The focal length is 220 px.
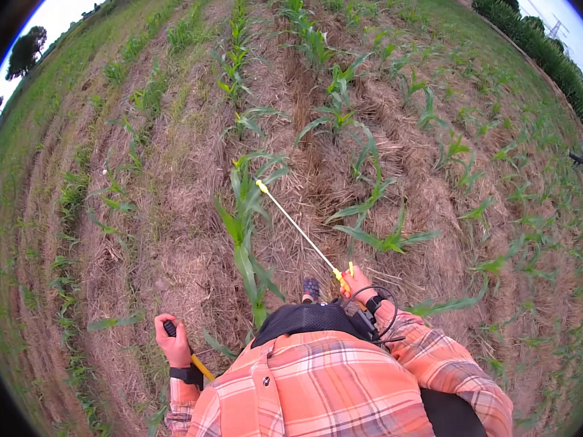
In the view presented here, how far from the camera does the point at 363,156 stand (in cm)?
126.8

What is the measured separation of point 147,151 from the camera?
140.0 cm

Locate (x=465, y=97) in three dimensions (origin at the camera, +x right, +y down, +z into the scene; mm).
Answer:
(2096, -1528, 1822)

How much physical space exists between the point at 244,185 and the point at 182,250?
512 millimetres

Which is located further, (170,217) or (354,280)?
(170,217)

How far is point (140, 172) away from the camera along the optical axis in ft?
4.34

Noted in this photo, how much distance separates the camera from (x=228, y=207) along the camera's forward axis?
4.133 feet

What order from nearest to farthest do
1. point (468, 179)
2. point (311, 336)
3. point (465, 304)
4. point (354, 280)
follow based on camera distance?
point (311, 336) → point (354, 280) → point (465, 304) → point (468, 179)

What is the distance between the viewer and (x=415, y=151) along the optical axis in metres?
1.45

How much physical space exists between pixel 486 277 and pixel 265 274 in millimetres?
1338

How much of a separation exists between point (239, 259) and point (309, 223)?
62.7 cm

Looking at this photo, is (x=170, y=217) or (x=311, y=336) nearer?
(x=311, y=336)

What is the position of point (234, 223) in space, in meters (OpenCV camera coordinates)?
(-0.243, 0.020, 0.937)

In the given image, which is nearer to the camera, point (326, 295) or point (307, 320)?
point (307, 320)

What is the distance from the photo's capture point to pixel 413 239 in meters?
0.99

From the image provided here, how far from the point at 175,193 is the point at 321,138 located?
1003 mm

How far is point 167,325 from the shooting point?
0.35m

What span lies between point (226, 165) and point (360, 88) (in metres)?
1.28

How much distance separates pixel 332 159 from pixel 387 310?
1.14 m

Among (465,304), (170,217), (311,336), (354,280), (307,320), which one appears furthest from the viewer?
(170,217)

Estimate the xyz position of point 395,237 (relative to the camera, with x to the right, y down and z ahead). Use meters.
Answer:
(0.495, 0.090, 0.991)

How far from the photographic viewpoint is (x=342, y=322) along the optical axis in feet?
1.20

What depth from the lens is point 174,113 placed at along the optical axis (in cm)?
138.0
